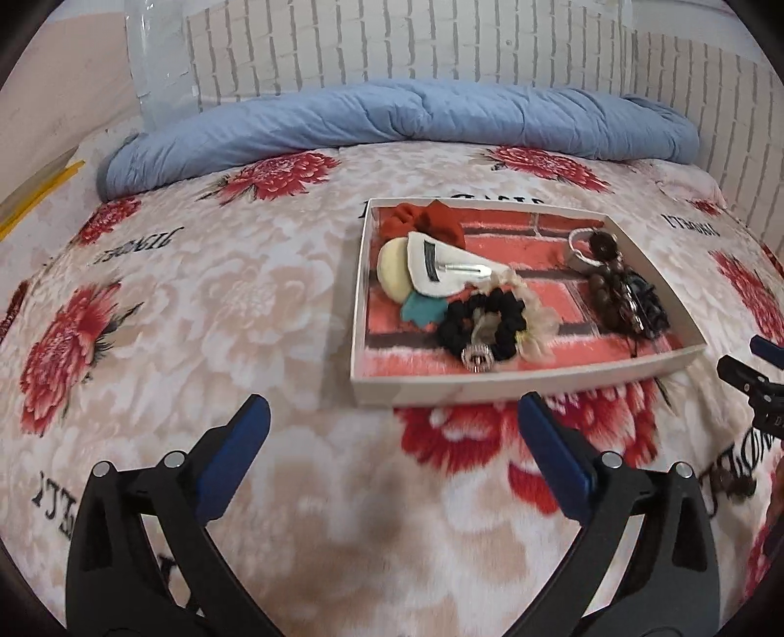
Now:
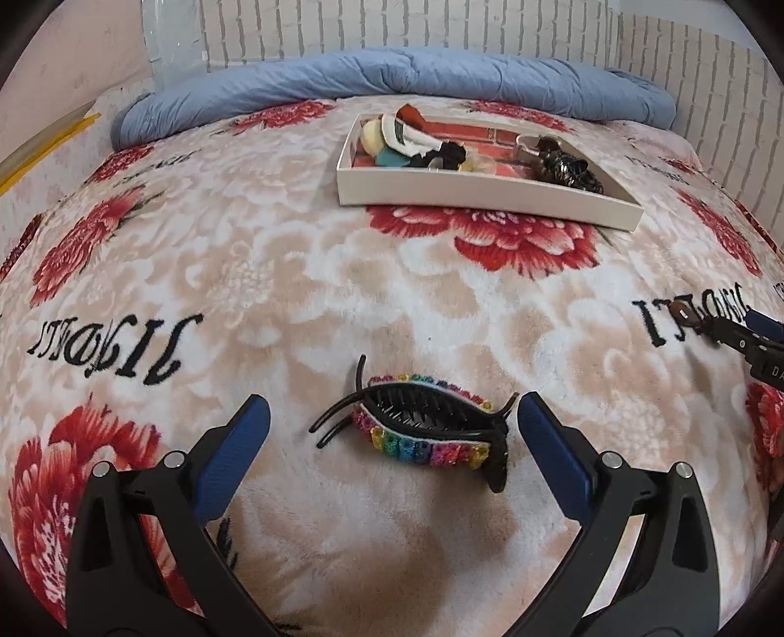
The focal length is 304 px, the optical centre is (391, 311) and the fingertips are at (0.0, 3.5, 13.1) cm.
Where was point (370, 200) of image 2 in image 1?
[398, 403]
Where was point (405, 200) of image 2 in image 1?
[446, 402]
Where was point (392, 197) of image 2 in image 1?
[429, 402]
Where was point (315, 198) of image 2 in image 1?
[323, 383]
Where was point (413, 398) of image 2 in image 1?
out of view
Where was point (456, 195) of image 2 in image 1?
[510, 390]
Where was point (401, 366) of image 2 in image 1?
out of view
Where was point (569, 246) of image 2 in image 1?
[630, 433]
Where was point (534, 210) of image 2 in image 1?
[597, 384]
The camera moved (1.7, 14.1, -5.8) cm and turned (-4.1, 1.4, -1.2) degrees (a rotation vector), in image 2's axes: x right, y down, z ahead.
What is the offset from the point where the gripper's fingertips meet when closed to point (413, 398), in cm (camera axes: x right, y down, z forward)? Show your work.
Match in image 1: out of view, so can't triangulate
Depth by eye ≈ 12.4 cm
Right of the camera ≈ 0.9 cm
Down from the camera ≈ 3.7 cm
From the fingertips = (right, down, depth) − fingertips = (0.9, 3.7, 12.4) − (0.0, 3.5, 13.1) = (0.9, 0.2, -0.7) cm
Between the fingers? yes
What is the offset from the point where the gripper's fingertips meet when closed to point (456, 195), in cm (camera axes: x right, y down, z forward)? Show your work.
Match in image 1: (510, 390)
Lens distortion: too large to triangulate
Depth by eye ≈ 24.4 cm
Right of the camera ≈ 5.6 cm
Down from the camera ≈ -10.0 cm
From the fingertips = (right, down, depth) − fingertips = (5.6, -10.0, 24.4) − (0.0, 3.5, 13.1) = (5.6, -13.5, 11.3) cm
Between the fingers? no
